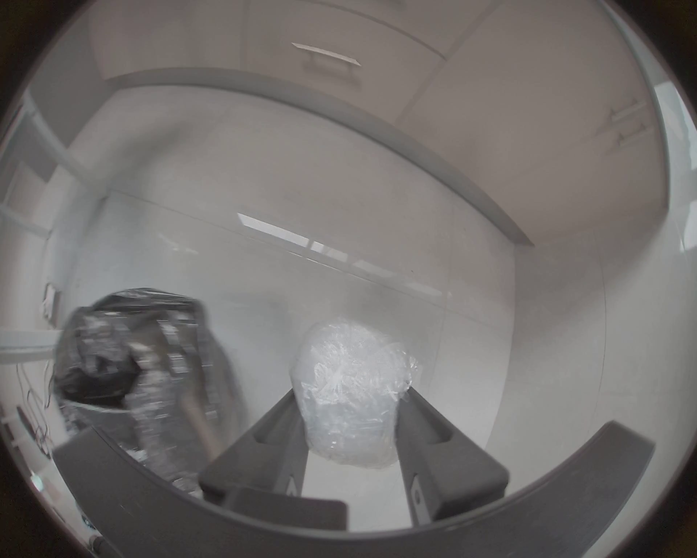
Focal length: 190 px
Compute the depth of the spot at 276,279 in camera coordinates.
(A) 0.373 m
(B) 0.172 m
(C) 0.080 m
(A)
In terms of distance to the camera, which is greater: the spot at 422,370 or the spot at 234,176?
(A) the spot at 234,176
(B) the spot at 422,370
(B)
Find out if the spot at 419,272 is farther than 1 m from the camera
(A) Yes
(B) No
(B)
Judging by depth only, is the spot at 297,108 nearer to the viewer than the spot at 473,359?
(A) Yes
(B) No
(A)
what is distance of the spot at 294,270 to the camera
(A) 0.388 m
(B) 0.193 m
(A)
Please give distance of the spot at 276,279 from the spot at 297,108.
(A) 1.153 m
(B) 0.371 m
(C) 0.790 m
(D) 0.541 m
(D)
